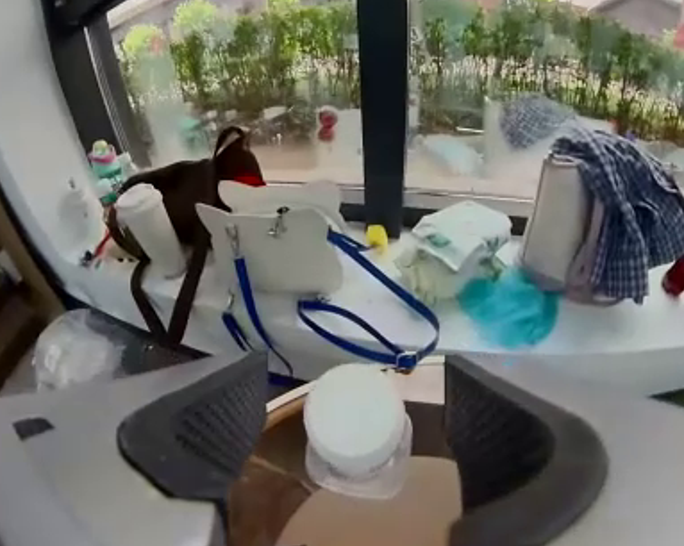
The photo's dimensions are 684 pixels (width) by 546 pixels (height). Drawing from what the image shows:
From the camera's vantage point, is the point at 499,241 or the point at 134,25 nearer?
the point at 499,241

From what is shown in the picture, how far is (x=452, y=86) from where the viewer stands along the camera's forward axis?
495 millimetres

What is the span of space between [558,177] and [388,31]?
329 mm

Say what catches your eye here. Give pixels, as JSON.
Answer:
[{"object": "white lid", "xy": [358, 425]}]

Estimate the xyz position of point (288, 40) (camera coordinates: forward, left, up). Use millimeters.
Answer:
(508, 141, 569)

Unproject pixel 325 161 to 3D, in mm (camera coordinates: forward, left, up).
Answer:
(778, 51, 342)

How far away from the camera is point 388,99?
1.195 ft

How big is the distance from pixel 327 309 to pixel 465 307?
0.22m

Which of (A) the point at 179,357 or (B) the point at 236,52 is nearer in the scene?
(B) the point at 236,52

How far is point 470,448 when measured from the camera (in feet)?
0.26

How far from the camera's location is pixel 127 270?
21.65 inches

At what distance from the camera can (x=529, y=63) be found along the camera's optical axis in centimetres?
39.3

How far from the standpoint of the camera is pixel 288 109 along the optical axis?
0.67 m

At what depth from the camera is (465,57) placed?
439 millimetres

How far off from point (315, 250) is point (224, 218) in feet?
0.47

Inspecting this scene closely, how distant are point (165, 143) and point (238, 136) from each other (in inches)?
25.75

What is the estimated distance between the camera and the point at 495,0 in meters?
0.32

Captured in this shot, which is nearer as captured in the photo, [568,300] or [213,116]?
[568,300]
